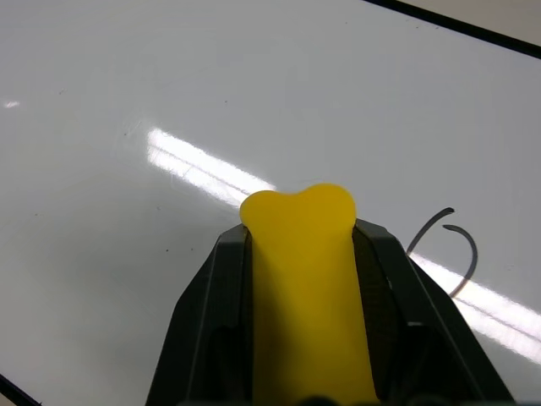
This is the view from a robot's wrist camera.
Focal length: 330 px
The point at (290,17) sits 144 mm from the camera.
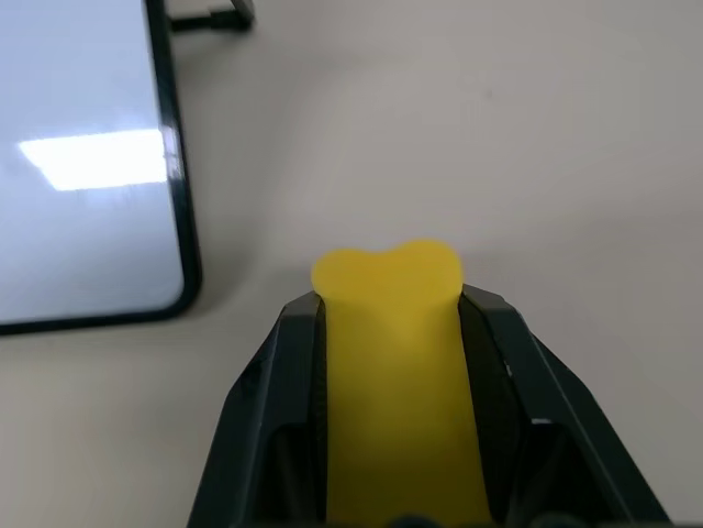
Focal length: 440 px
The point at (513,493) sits 64 mm from the camera.
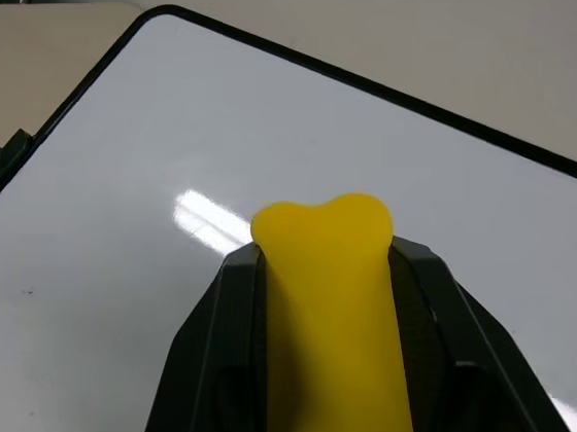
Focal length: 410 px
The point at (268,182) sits 127 mm from the camera.
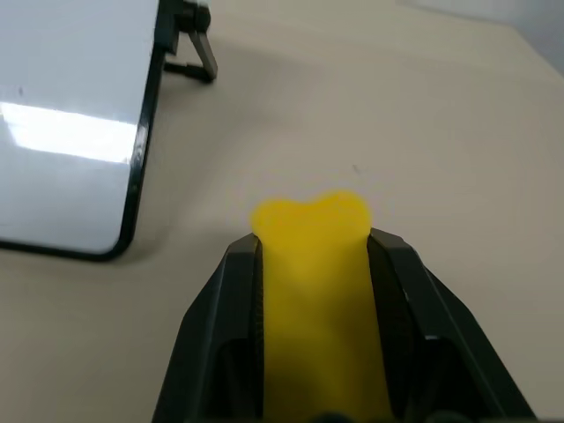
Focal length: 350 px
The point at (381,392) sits 74 mm from the camera.
